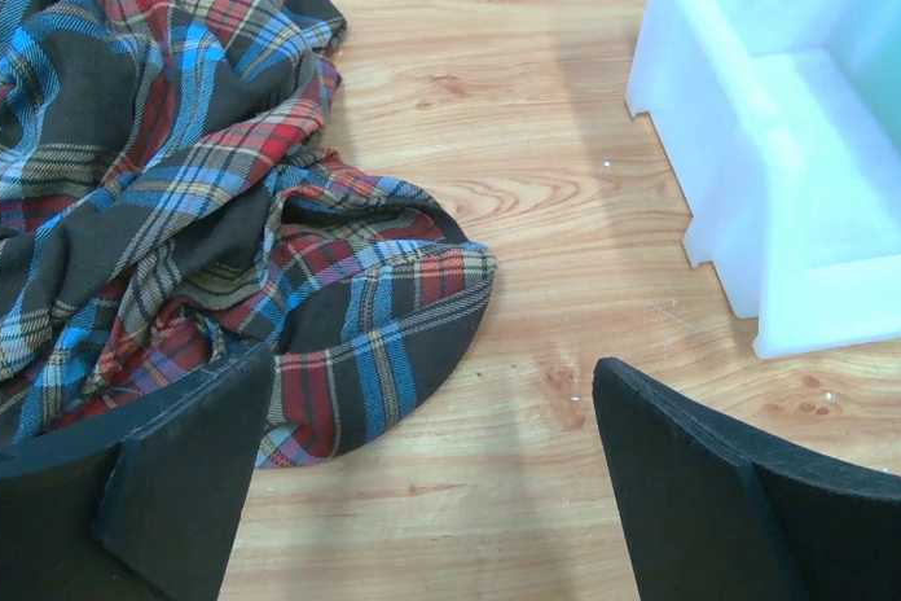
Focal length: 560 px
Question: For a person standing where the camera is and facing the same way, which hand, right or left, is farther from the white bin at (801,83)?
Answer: Left.

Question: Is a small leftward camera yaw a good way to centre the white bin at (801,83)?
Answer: No.

